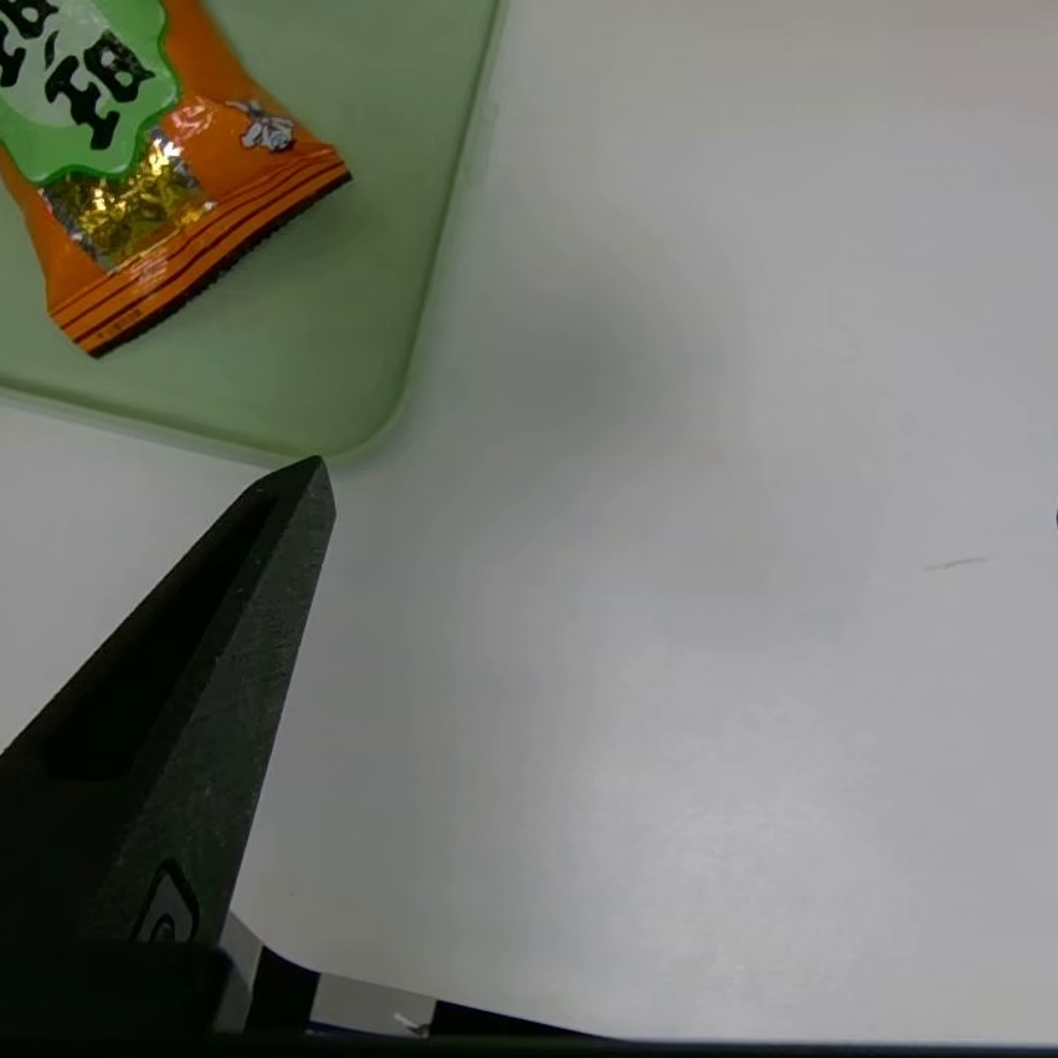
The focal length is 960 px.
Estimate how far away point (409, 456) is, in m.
0.33
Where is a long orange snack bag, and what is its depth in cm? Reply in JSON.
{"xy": [156, 159], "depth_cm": 29.4}
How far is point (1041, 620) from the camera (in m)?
0.34
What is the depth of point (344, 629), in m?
0.33
